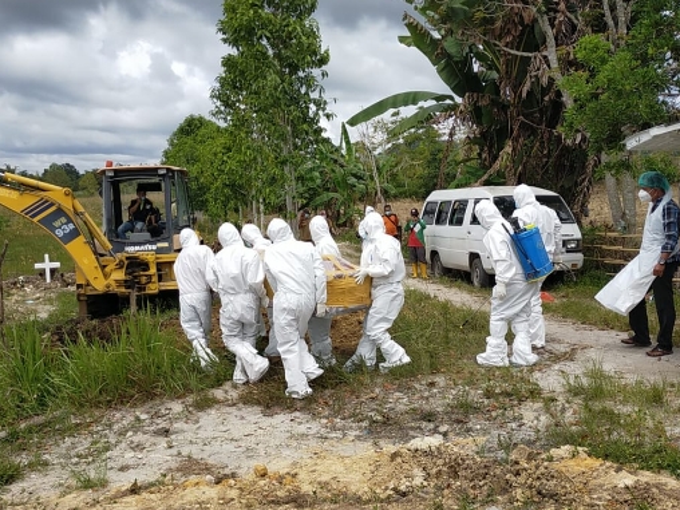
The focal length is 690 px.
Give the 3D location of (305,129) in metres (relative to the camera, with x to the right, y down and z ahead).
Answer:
(-0.78, -2.86, 15.69)

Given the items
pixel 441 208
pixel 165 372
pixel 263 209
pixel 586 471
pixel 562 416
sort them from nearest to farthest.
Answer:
pixel 586 471 → pixel 562 416 → pixel 165 372 → pixel 441 208 → pixel 263 209

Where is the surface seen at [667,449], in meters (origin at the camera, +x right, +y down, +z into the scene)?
(2.12, 1.25, 4.45)

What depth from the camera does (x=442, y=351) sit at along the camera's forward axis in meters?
7.56

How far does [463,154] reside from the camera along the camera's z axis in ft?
64.8

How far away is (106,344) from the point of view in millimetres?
7001

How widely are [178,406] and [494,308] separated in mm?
3261

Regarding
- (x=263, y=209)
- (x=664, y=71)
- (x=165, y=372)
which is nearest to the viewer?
(x=165, y=372)

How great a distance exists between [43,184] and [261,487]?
20.9 feet

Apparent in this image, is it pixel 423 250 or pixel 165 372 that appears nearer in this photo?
pixel 165 372

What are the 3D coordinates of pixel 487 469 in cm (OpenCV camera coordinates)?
(93, 135, 435)

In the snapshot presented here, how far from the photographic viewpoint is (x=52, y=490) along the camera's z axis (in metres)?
4.57

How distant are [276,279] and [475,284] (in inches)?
291

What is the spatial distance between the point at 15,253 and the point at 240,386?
17.7 meters

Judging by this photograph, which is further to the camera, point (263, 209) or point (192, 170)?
point (192, 170)

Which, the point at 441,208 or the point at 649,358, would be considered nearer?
the point at 649,358

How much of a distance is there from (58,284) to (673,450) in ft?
45.0

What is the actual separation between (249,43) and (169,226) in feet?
20.8

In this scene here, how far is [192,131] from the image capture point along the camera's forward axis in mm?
38502

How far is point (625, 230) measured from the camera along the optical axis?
13.6 meters

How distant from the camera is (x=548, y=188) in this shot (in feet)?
51.8

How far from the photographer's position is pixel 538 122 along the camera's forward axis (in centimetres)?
1572

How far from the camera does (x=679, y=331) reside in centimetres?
820
